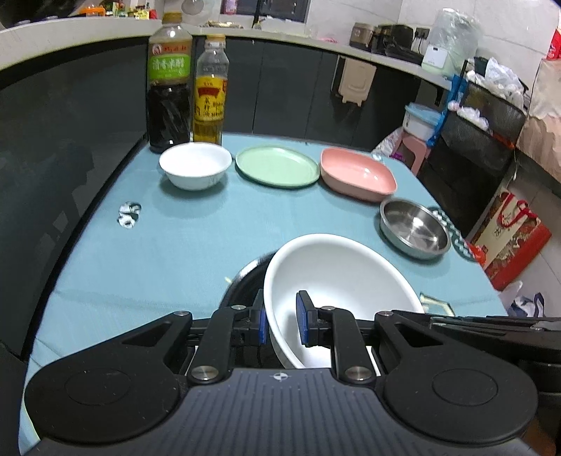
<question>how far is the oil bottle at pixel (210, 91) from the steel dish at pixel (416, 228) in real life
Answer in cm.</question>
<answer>39.1</answer>
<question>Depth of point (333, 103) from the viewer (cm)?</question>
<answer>145.1</answer>
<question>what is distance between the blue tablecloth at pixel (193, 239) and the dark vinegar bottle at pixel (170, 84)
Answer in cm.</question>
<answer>26.5</answer>
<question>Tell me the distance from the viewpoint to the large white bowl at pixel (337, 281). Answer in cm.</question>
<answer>18.2</answer>
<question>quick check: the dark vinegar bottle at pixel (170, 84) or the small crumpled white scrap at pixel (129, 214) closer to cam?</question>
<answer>small crumpled white scrap</answer>
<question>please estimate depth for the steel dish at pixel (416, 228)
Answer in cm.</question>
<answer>37.6</answer>
